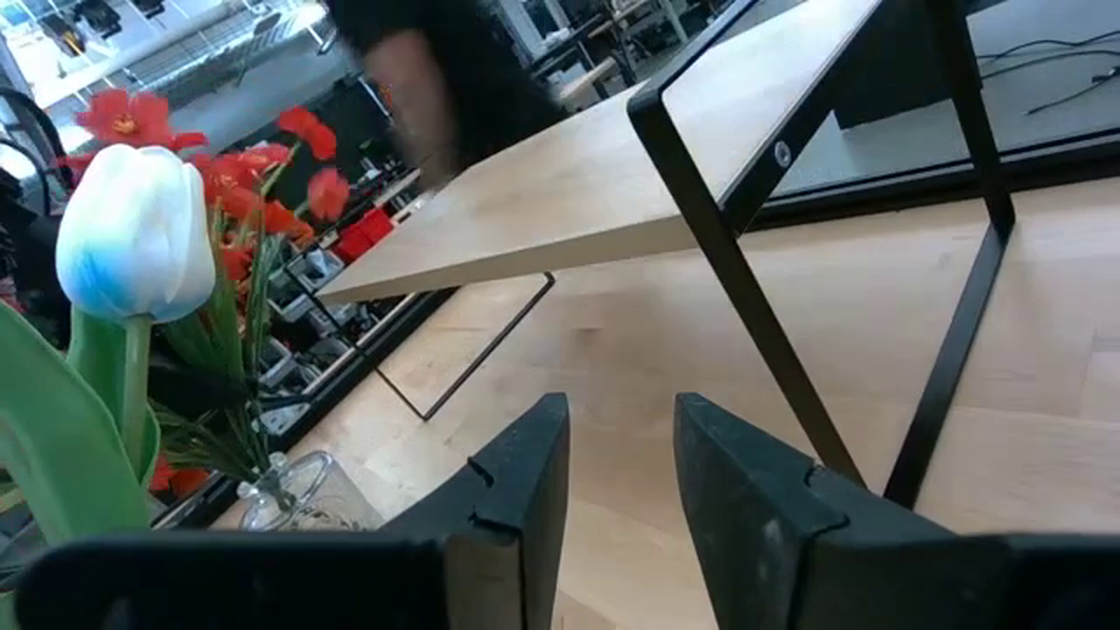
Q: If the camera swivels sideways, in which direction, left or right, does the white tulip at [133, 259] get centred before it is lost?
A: Left
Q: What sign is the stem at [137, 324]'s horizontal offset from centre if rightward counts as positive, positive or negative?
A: Negative
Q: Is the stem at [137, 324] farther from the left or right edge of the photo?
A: Right
